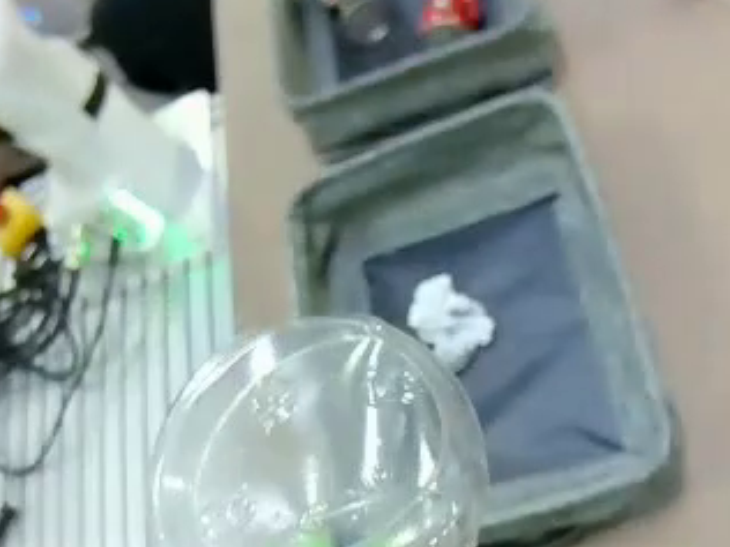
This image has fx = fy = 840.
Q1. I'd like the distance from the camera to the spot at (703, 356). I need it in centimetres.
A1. roughly 53.7 cm

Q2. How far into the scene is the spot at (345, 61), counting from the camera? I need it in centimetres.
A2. roughly 79.7 cm

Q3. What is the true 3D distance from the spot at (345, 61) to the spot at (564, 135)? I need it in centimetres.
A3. roughly 27.7 cm

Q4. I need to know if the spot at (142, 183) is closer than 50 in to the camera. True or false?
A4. true

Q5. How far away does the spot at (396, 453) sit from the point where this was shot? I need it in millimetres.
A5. roughly 109 mm

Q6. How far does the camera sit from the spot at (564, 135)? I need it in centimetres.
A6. roughly 59.7 cm

